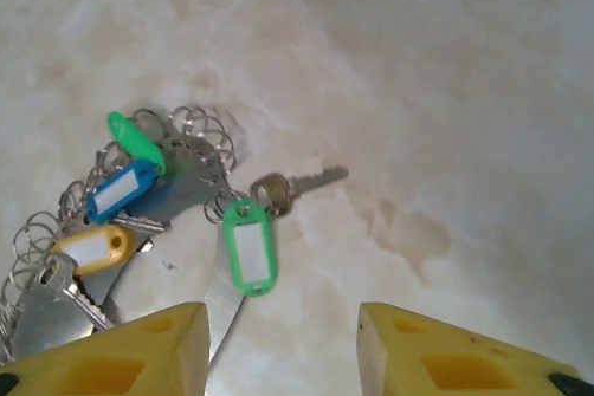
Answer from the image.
**Is the green tag seen at (x=247, y=229)'s width under 1 centimeter?
A) No B) Yes**
A)

**How long is the green tag seen at (x=247, y=229), measured along its longest visible side?
A) 2 centimeters B) 5 centimeters**
B)

**Give me the range from the camera to the green tag seen at (x=247, y=229).
A) 24 centimeters B) 45 centimeters**
A)

**Roughly how far is the green tag seen at (x=247, y=229) from the tiny silver key seen at (x=56, y=277) in the actual scene?
A) 12 centimeters B) 5 centimeters C) 2 centimeters D) 1 centimeter**
A)

**What is the distance between the camera and the tiny silver key seen at (x=56, y=277)?
A) 26 centimeters B) 57 centimeters**
A)

